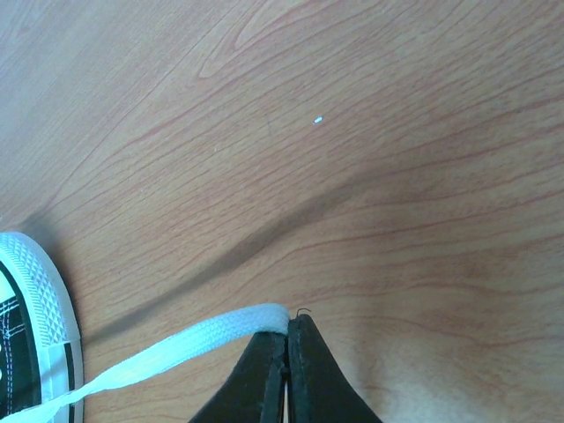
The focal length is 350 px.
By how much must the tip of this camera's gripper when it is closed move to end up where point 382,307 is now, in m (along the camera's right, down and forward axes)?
(0.036, 0.002, 0.031)

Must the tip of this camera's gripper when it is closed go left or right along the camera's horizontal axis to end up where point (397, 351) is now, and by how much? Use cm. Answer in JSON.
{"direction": "right", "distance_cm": 4.0}

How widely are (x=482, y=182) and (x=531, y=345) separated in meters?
0.052

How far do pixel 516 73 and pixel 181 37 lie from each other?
6.80 inches

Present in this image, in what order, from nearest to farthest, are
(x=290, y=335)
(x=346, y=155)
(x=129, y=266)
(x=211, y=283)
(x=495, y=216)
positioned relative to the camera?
(x=290, y=335)
(x=495, y=216)
(x=346, y=155)
(x=211, y=283)
(x=129, y=266)

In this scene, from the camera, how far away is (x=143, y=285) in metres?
0.194

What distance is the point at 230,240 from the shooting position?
6.53 inches

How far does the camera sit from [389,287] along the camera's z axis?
12.6 centimetres

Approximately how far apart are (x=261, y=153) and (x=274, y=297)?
6.6 centimetres

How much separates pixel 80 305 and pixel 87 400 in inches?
2.25

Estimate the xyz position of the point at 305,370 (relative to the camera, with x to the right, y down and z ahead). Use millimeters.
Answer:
(4, 29, 63)

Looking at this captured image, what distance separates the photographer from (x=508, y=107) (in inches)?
4.46

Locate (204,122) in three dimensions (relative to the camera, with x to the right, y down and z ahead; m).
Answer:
(-0.041, -0.047, 0.184)

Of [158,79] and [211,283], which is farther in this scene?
[158,79]

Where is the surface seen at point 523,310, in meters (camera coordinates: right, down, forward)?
(0.074, 0.031, 0.105)

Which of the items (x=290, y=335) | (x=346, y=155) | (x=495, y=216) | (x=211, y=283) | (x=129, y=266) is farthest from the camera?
(x=129, y=266)

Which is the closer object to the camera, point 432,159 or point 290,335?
point 290,335

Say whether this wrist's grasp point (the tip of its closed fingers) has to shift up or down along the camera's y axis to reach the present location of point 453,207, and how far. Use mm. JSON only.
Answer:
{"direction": "up", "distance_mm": 35}

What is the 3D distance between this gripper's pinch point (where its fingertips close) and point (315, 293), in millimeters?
47

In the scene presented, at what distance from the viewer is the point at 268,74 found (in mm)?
166

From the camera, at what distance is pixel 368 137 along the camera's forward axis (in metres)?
0.137

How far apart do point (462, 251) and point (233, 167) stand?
10.7 centimetres

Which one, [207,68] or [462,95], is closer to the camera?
[462,95]

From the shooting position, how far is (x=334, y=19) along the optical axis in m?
0.151

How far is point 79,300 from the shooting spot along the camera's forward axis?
0.731ft

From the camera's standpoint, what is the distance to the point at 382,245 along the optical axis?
0.129 meters

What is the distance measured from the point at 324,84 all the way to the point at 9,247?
0.223 m
